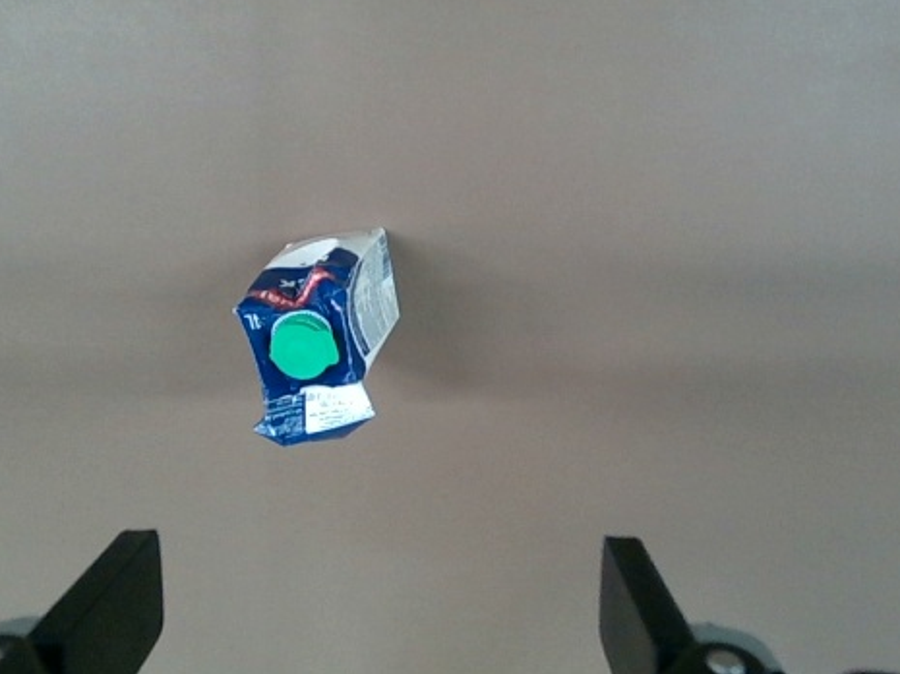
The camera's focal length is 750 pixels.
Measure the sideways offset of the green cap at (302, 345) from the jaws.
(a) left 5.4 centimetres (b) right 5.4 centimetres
(a)

